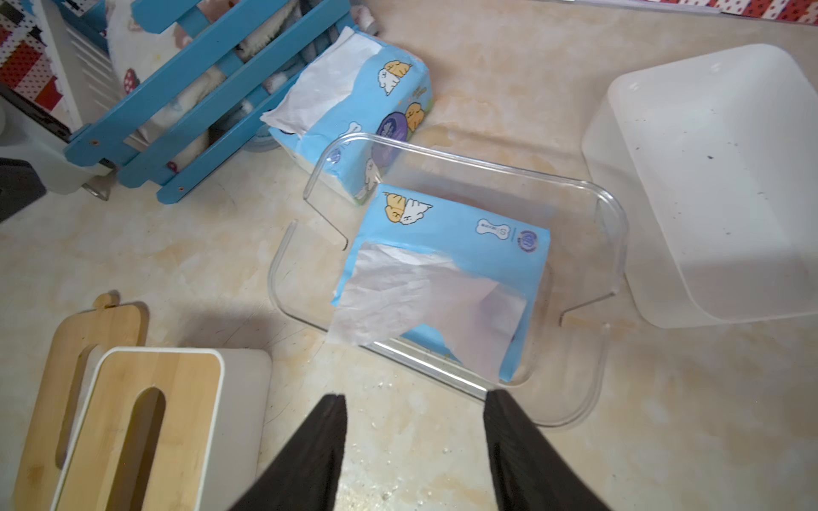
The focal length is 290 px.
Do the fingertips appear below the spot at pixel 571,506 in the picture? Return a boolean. False.
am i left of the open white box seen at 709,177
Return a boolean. True
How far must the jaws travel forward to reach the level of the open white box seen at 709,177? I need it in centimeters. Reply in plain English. The forward offset of the open white box seen at 709,177 from the gripper's fingertips along the tool axis is 18.7 centimeters.
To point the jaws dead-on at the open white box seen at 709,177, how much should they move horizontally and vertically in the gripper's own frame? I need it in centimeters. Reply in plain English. To center the open white box seen at 709,177 on the tool axis, the gripper moves 25.5 centimeters to the right and 3.1 centimeters up.
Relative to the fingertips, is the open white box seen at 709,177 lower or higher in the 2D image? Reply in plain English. The open white box seen at 709,177 is higher in the 2D image.
